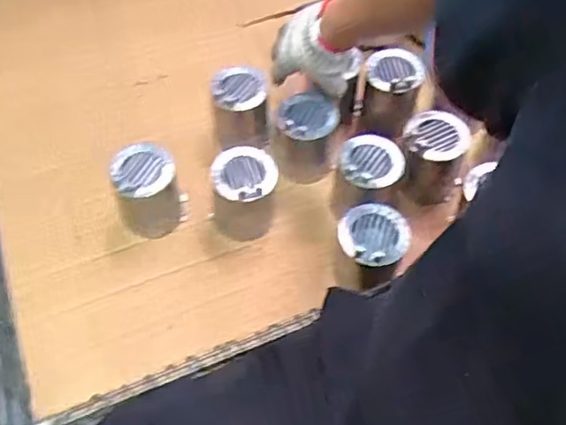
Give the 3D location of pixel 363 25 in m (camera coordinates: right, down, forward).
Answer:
(0.095, -0.222, 0.702)

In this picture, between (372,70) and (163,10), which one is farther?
(163,10)

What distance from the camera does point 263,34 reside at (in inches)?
46.94

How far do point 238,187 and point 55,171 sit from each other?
34.8cm

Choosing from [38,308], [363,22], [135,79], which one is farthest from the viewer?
[135,79]

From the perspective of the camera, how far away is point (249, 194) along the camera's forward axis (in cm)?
77.6

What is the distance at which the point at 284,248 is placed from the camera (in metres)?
0.861

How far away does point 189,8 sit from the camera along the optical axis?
3.541 ft

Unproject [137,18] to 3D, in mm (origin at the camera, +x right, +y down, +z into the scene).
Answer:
(-249, -332, 1001)

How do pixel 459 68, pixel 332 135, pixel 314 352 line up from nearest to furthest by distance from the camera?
1. pixel 459 68
2. pixel 314 352
3. pixel 332 135

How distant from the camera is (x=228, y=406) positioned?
574mm

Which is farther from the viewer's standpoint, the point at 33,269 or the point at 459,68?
the point at 33,269

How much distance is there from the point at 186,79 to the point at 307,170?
1.052ft

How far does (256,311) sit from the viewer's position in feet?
2.716

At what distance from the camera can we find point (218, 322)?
81.5 cm

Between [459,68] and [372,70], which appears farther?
[372,70]

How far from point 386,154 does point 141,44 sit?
480 millimetres

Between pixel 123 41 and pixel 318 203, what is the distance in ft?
1.443

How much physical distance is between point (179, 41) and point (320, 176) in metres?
0.378

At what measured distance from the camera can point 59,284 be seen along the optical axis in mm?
814

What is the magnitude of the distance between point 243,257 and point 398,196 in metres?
0.247

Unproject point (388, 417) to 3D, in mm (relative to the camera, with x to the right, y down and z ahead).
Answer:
(72, 140, 419)

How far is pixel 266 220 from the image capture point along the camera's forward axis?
868mm
